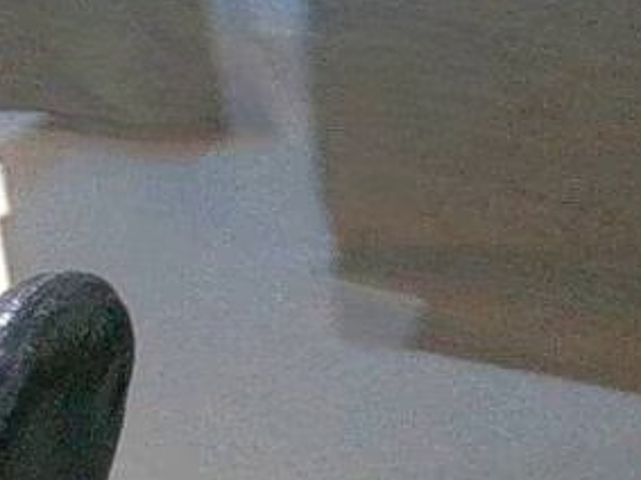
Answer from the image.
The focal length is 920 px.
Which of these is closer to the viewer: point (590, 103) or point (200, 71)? point (590, 103)
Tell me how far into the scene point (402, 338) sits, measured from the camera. approximately 46.8 centimeters
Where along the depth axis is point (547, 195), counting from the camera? approximately 39.8 centimeters
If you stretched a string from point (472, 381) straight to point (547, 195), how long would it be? approximately 11.3 centimeters
